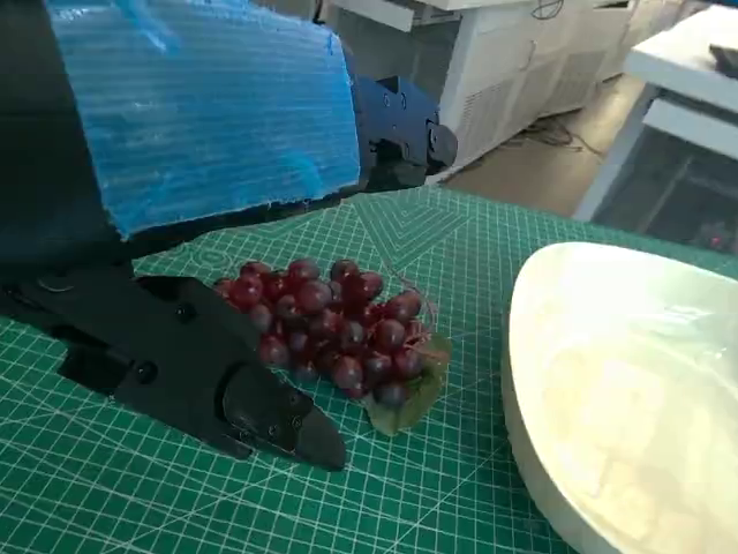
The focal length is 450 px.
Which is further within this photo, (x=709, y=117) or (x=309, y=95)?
(x=709, y=117)

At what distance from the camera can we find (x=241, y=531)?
20.2cm

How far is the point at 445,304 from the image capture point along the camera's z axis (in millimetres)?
339

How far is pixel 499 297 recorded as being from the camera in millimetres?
357

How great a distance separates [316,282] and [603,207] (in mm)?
1348

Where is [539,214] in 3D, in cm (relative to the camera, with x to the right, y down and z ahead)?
(17.7, -6.8, 46.6)

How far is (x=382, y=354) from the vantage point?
25.2 cm

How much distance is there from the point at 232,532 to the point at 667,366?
309mm

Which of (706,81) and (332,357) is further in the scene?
(706,81)

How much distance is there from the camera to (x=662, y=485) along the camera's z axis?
253 mm

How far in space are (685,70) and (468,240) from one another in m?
0.979

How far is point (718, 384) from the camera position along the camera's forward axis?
32.1 centimetres

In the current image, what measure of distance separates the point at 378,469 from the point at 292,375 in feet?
0.240

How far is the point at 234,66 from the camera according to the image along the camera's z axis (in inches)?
2.36

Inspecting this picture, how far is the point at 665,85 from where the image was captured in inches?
41.32

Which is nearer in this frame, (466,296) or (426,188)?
(466,296)

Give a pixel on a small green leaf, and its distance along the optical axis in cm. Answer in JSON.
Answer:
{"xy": [406, 399], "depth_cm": 25.6}

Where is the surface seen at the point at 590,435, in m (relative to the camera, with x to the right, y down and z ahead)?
(0.135, 0.094, 0.271)
